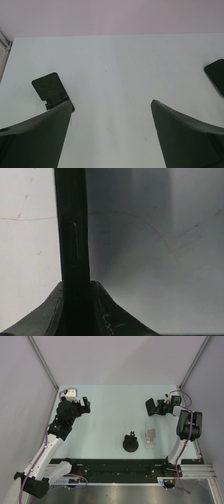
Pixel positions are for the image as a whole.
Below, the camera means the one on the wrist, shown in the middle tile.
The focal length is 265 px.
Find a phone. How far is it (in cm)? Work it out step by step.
Position in the image: (71, 192)
Endpoints: (58, 223), (87, 221)
Apparent size = sqrt((87 - 58)**2 + (223 - 221)**2) = 29 px
Real size ~ 1.2 cm
Distance = focal length * real size / apparent size = 265 * 1.2 / 29 = 11.0 cm
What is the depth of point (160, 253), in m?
0.15
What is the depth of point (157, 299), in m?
0.16
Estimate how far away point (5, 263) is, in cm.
25.5
